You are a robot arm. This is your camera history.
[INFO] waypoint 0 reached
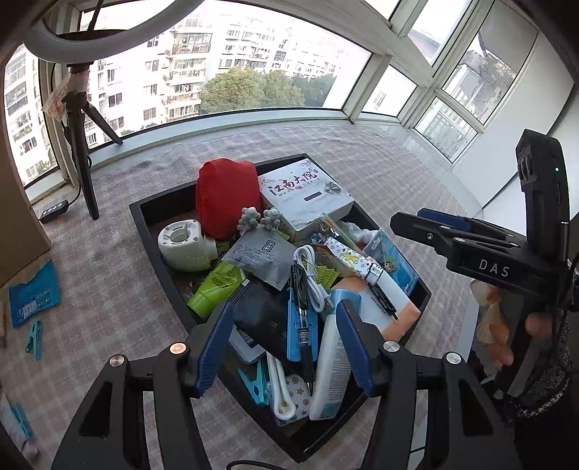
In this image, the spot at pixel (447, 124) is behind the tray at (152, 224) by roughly 0.700m.
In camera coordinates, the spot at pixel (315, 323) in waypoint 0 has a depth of 0.215m.
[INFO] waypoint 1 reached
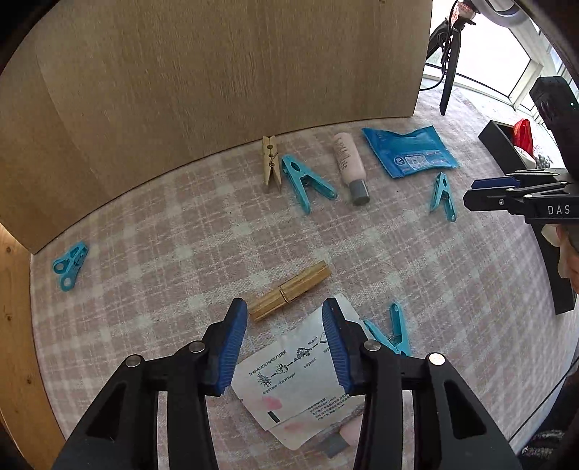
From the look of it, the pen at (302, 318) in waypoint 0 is 0.208m from the camera.
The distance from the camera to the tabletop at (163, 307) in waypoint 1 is 0.141m.
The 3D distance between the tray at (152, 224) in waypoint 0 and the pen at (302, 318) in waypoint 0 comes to 0.232m.
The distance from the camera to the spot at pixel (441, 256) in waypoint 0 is 0.472m.
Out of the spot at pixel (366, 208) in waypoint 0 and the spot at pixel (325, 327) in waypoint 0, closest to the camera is the spot at pixel (325, 327) in waypoint 0.
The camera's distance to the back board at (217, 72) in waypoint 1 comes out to 0.127m.
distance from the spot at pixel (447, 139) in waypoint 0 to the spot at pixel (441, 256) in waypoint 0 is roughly 1.088m
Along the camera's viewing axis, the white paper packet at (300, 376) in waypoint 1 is 0.120m out.
